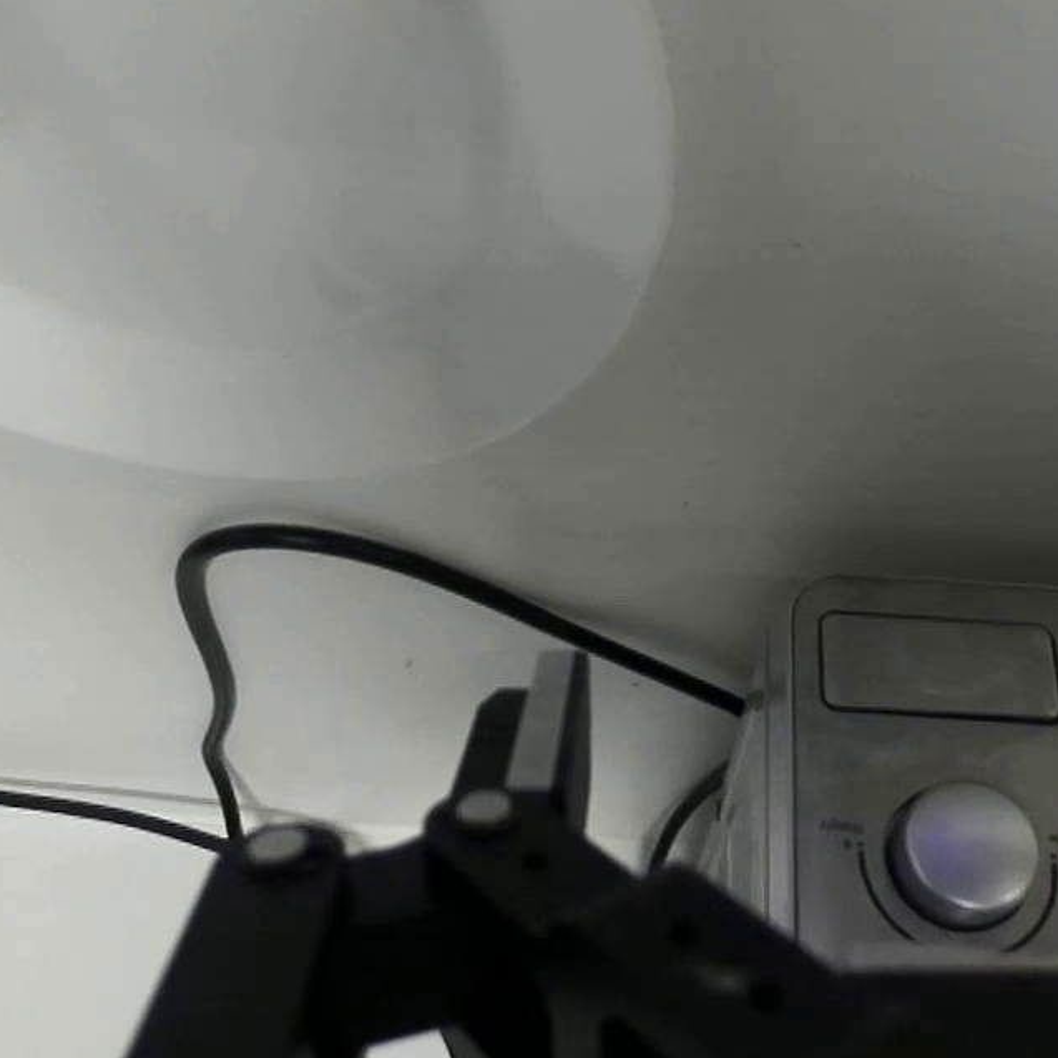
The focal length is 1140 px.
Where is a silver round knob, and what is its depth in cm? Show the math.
Pixel: (964, 857)
Edges: (941, 786), (988, 928)
Size in pixels = sqrt((988 - 941)^2 + (928 - 786)^2) = 150 px
Actual size ≈ 3.2 cm
Depth = focal length * actual size / size in pixels = 1140 * 3.2 / 150 = 24.3 cm
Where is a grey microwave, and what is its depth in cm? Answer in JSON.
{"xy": [930, 665], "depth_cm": 28.5}
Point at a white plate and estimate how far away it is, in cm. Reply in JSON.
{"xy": [284, 357], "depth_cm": 24.7}
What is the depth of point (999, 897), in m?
0.249
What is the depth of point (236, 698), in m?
0.430
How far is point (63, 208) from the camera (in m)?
0.216
